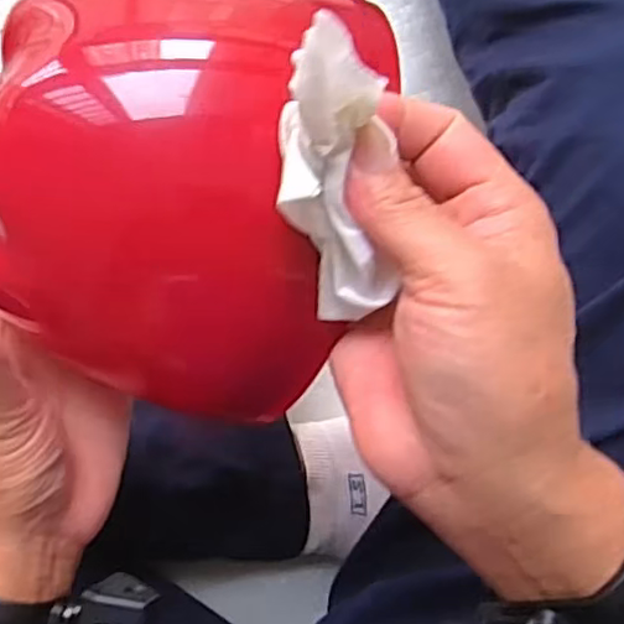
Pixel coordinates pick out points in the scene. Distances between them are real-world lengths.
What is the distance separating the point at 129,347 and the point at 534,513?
187 millimetres

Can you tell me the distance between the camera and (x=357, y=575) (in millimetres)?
471

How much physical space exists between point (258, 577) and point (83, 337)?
0.29m

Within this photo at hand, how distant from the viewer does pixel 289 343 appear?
14.20 inches

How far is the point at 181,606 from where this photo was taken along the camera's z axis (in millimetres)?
524

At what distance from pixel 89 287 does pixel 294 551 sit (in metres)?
0.27

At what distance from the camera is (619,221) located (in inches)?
14.82

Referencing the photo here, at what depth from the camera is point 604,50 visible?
0.40 meters

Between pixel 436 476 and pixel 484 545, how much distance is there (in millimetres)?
31

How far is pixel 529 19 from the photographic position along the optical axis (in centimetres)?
44.5

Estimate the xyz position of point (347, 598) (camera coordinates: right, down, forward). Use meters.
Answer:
(0.019, 0.184, 0.475)

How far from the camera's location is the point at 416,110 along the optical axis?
10.57 inches

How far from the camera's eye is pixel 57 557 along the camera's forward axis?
12.91 inches

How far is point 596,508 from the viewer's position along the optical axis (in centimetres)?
24.6

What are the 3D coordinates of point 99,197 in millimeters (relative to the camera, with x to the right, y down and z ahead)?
(-95, -50, 324)

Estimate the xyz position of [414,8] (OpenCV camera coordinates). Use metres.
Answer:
(0.068, -0.218, 0.578)
